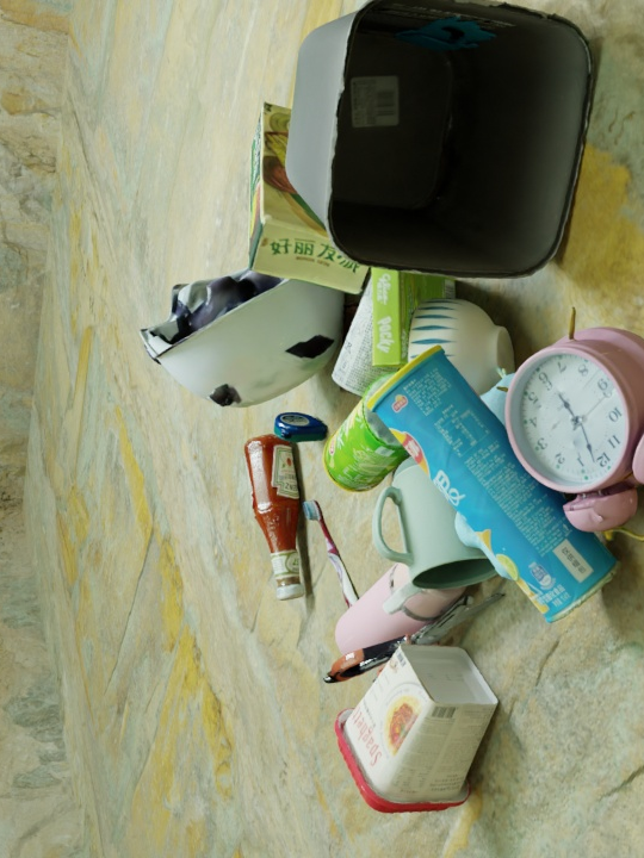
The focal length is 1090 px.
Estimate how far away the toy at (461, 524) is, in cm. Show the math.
Edges: (500, 368), (500, 576)
Real size across the view ≈ 16.3 cm
Size in the image = 576 − 368 = 208 px
Distance = focal length × real size / size in the image = 1090 × 16.3 / 208 = 85.4 cm
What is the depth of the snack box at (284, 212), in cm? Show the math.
Edges: (265, 103), (359, 293)
Real size across the view ≈ 21.3 cm
Size in the image = √((359 − 265)² + (293 − 103)²) = 212 px
Distance = focal length × real size / size in the image = 1090 × 21.3 / 212 = 109.5 cm
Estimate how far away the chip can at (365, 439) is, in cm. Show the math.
Edges: (396, 375), (324, 466)
Real size across the view ≈ 11.0 cm
Size in the image = √((396 − 324)² + (466 − 375)²) = 116 px
Distance = focal length × real size / size in the image = 1090 × 11.0 / 116 = 103.4 cm
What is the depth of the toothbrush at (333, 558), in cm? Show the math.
Edges: (307, 500), (355, 602)
Real size across the view ≈ 13.1 cm
Size in the image = √((355 − 307)² + (602 − 500)²) = 113 px
Distance = focal length × real size / size in the image = 1090 × 13.1 / 113 = 126.4 cm
